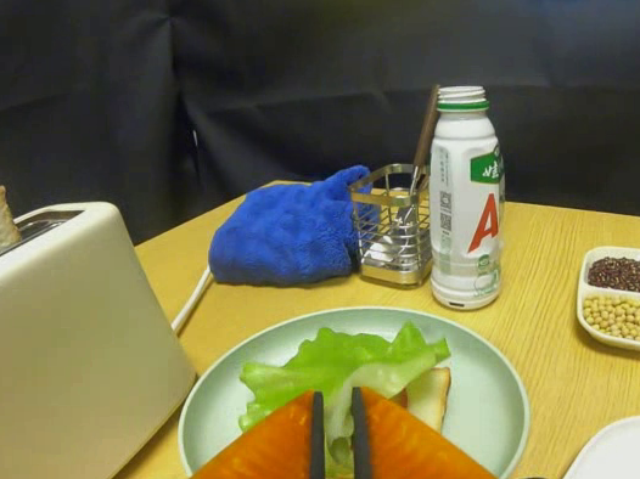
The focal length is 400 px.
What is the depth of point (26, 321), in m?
0.147
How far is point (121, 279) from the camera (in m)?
0.208
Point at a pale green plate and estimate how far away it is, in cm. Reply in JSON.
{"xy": [497, 398], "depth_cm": 20.9}
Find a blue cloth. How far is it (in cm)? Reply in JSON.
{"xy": [287, 236], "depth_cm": 42.4}
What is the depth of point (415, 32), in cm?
58.9
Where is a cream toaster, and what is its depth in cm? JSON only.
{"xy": [32, 367], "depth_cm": 14.6}
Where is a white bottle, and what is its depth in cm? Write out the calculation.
Pixel: (466, 203)
Opposite edges: (428, 198), (503, 198)
Size in the image = 503 − 428 = 75 px
Real size ≈ 5.9 cm
Distance = focal length × real size ÷ size in the image = 400 × 5.9 ÷ 75 = 31.5 cm
